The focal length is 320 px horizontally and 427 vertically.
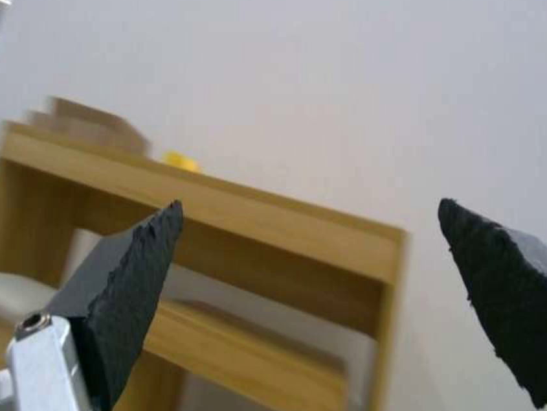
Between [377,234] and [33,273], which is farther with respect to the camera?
[33,273]

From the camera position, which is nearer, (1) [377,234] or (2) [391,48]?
(1) [377,234]

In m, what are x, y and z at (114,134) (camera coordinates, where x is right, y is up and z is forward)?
(-0.553, 0.186, 1.123)

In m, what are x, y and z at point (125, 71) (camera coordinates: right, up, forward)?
(-0.729, 0.497, 1.595)

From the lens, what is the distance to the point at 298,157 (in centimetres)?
130.7

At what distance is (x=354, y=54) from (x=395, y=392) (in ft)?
3.298

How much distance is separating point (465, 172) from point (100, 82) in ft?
5.559

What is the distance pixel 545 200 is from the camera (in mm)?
1052

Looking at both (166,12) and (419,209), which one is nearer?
(419,209)

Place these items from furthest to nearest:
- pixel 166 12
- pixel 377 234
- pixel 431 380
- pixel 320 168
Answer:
1. pixel 166 12
2. pixel 320 168
3. pixel 431 380
4. pixel 377 234

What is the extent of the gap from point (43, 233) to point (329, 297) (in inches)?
45.77

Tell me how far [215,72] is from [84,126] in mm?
601

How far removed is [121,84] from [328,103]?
1024 mm

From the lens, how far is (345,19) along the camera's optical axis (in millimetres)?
1360

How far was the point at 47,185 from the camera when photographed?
128.6cm

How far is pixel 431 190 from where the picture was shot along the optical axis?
1.154 m

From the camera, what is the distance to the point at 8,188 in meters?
1.165

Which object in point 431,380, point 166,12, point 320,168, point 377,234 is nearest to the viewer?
point 377,234

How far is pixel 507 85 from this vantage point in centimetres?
114.7

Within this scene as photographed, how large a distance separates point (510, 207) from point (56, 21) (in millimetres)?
2263

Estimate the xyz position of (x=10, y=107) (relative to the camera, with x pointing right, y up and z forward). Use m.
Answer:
(-1.397, 0.387, 1.731)

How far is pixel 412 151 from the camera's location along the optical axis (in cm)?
119.8

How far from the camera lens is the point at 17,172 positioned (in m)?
1.185
